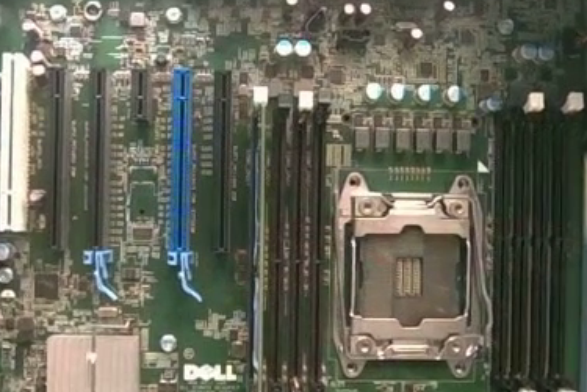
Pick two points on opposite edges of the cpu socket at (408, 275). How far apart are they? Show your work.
Physical size ≈ 8.5 cm
Endpoints: (408, 193), (408, 359)
Size in the image = 359 − 193 = 166 px
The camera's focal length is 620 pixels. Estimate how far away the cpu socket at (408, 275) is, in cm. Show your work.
Depth = focal length × physical size / size in the image = 620 × 8.5 / 166 = 31.7 cm
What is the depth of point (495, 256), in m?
0.319
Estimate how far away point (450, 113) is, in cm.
32.0
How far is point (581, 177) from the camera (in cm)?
32.2
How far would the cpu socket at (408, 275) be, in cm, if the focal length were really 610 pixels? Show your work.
Depth = focal length × physical size / size in the image = 610 × 8.5 / 166 = 31.2 cm
